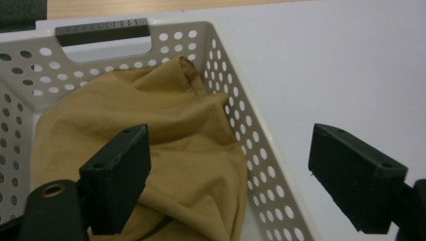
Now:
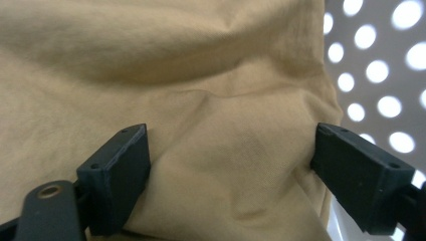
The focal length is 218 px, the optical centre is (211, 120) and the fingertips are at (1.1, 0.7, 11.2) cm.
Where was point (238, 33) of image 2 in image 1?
[182, 121]
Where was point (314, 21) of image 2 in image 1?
[221, 116]
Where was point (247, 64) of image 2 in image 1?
[191, 136]
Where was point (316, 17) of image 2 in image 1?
[221, 114]
